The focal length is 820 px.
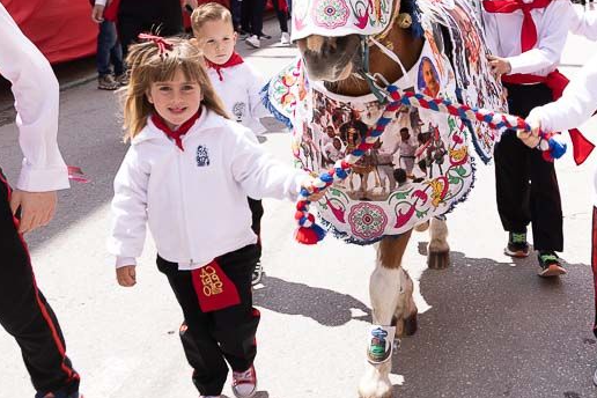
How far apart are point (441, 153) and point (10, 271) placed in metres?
1.55

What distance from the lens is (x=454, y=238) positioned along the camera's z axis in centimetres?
490

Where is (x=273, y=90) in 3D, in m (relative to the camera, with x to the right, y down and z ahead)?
(-0.11, -0.51, 3.90)

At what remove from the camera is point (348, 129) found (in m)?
2.95

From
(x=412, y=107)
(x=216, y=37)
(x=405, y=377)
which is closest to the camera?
(x=412, y=107)

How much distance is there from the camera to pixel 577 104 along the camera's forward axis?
292 centimetres

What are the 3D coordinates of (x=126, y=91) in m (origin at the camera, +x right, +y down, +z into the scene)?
(-0.63, -0.40, 3.17)

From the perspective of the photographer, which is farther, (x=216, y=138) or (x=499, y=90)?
(x=499, y=90)

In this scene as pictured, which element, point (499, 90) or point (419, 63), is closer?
point (419, 63)

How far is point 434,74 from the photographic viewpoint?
10.0ft

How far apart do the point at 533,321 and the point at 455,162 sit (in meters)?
1.10

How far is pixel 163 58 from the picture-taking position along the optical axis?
298 centimetres

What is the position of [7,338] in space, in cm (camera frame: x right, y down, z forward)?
(-133, 65, 405)

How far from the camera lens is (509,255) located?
4.55m

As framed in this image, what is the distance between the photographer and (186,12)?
8131 millimetres

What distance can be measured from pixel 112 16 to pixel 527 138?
5882 millimetres

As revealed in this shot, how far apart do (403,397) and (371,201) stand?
0.87m

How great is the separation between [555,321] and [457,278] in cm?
70

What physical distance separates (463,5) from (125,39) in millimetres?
4700

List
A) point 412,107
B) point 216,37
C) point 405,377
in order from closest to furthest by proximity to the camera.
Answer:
point 412,107
point 405,377
point 216,37

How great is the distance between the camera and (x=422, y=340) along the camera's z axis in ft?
12.2

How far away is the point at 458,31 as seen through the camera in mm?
3526

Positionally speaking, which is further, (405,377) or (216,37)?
(216,37)
